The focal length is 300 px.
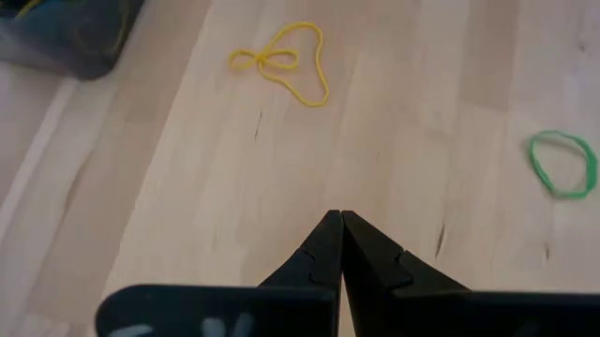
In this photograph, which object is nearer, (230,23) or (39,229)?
(39,229)

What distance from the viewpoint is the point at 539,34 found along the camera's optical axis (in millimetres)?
286

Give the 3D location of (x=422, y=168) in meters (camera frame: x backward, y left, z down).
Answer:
(-0.250, -0.099, -0.002)

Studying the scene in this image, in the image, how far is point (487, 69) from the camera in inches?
10.80

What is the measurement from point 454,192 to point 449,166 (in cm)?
2.2

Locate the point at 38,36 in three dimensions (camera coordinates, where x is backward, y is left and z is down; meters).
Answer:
(-0.194, 0.170, -0.088)

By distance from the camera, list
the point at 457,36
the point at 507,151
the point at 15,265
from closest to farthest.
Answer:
the point at 15,265, the point at 507,151, the point at 457,36

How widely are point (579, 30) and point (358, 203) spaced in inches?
10.96

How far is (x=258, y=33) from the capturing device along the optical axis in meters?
0.269

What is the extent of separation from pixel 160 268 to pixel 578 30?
0.429 meters

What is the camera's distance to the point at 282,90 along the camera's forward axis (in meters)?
0.259

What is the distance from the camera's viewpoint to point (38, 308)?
212 mm

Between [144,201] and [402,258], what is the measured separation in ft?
0.715

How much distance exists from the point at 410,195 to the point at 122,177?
0.749 feet

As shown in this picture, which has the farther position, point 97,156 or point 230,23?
point 230,23

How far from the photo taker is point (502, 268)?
23.6 centimetres

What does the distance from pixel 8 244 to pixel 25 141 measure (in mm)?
79

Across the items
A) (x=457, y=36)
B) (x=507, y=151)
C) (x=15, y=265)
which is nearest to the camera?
(x=15, y=265)

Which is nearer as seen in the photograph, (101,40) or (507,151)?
(101,40)

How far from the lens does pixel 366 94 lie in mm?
262

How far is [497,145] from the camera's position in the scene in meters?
0.259

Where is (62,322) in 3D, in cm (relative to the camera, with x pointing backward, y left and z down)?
(-21.1, 16.9, 10.6)

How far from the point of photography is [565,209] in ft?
0.819
